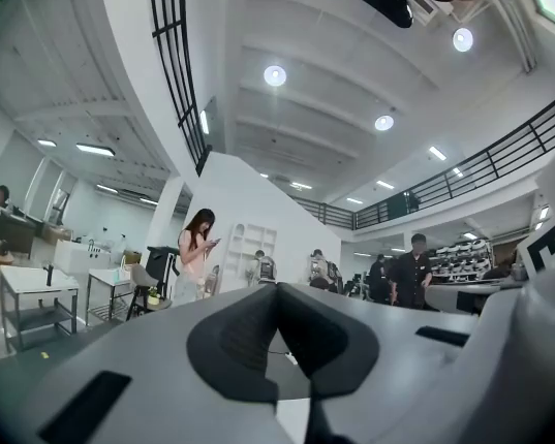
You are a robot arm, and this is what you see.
the surface at <316, 274> depth (from camera)	3.6 metres
camera range to the surface at <266, 76>	2.9 metres
larger camera distance the surface at <370, 102> or the surface at <192, 186>	the surface at <370, 102>
estimated depth of the surface at <260, 234>	3.6 metres
distance camera to the surface at <399, 95>	3.2 metres
the surface at <145, 186> depth estimate	4.1 metres
3D distance between the surface at <316, 274> and the surface at <192, 186>	3.6 metres
